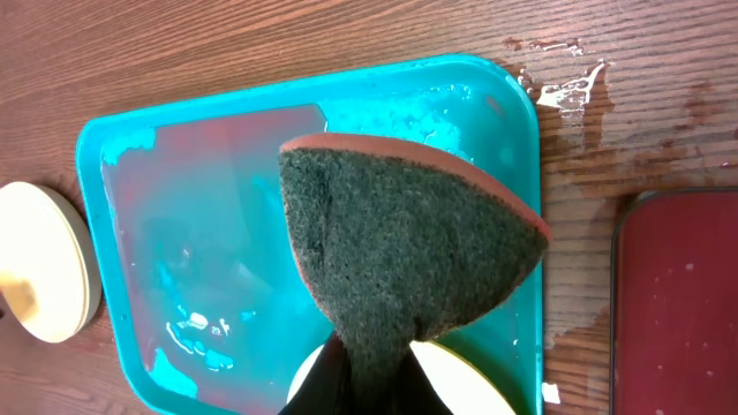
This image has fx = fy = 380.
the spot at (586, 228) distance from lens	20.6 cm
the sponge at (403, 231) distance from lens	7.2 cm
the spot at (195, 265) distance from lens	34.2 cm
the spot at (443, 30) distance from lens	21.7 cm
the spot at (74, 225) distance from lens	38.9 cm
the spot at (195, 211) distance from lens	32.8 cm
